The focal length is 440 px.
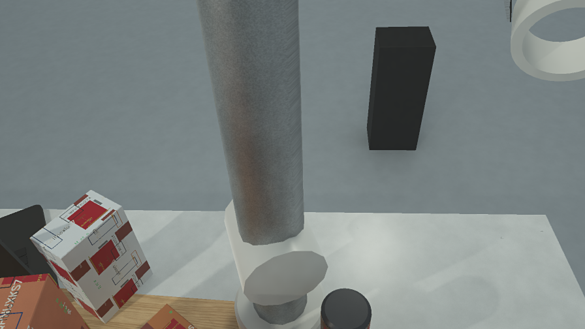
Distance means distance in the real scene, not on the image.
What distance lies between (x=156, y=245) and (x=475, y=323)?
0.478 m

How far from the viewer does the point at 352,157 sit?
209.5cm

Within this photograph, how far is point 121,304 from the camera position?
0.618m

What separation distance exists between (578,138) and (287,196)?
221.4 centimetres

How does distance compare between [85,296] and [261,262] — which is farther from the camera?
[85,296]

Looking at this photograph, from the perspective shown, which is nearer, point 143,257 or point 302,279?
point 302,279

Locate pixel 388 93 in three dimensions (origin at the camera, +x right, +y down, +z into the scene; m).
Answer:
(0.413, -0.307, 1.896)

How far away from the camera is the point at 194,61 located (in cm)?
282.2

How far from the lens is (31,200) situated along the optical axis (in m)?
1.982

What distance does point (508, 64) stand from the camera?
8.645 feet

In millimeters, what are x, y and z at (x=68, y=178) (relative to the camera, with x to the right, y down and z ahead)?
(-1052, 66, 2074)

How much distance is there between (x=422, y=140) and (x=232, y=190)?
1888 mm

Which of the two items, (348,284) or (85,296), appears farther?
(348,284)

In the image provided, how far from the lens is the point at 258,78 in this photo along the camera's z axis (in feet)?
1.021

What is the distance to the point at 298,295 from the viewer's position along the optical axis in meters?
0.490

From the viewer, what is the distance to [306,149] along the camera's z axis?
2.151 m

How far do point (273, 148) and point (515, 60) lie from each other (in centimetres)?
26.6
